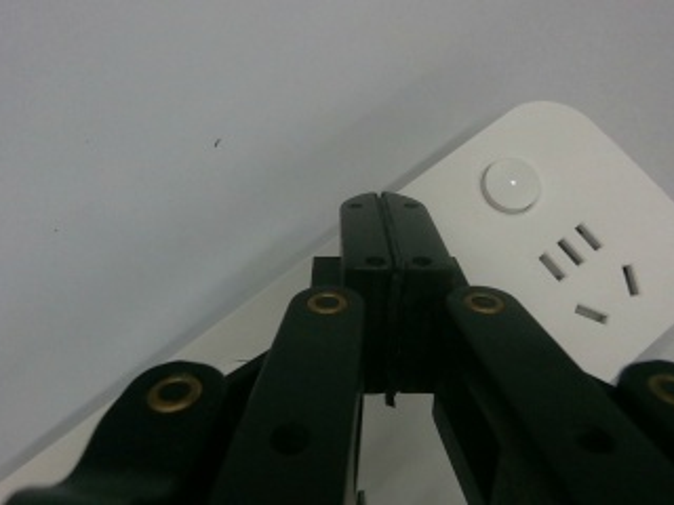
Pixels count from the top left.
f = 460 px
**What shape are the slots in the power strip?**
The slots are narrow rectangles.

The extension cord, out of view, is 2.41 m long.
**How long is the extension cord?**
2.41 m

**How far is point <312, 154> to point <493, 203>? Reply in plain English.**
I get 0.066 meters.

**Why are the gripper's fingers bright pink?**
They aren't; they're black.

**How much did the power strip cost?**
Can't tell from the photo.

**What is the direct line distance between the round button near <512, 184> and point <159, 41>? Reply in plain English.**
Around 0.138 meters, point to point.

